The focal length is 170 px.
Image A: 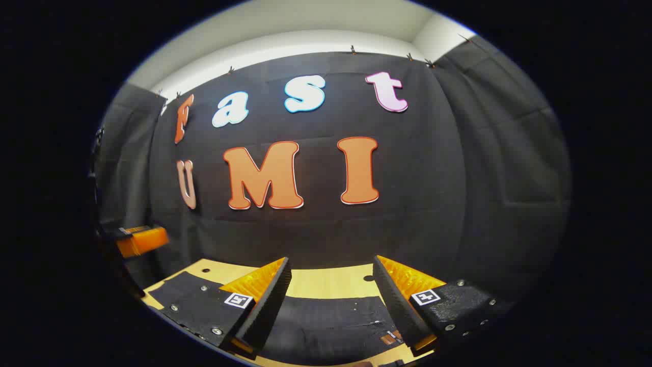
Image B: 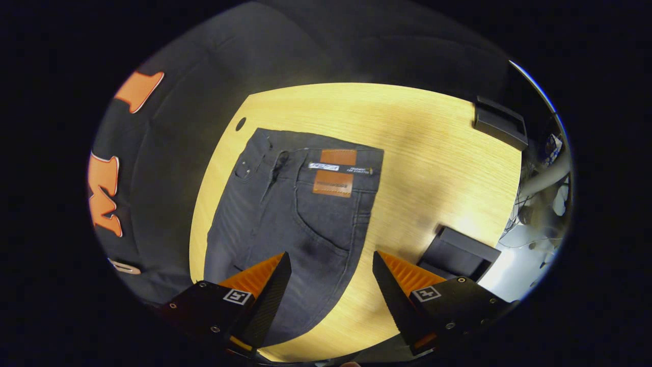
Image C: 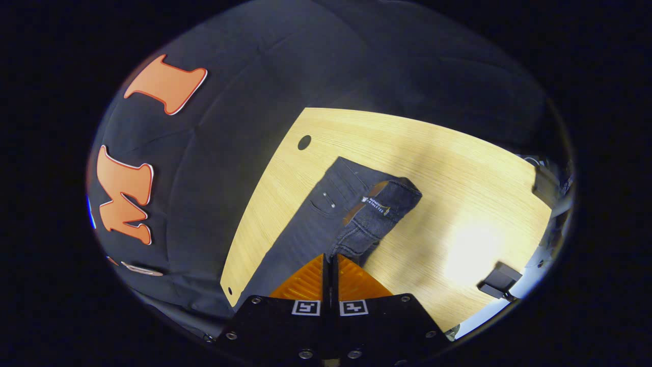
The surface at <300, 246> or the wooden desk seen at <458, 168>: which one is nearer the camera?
The wooden desk seen at <458, 168>.
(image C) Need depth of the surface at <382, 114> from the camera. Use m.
0.322 m.
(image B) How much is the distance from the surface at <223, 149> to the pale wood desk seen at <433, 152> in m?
0.568 m.
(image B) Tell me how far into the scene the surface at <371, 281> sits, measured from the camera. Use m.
0.145 m.
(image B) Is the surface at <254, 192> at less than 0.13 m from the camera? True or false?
False.
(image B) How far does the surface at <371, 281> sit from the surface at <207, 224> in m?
0.494 m.
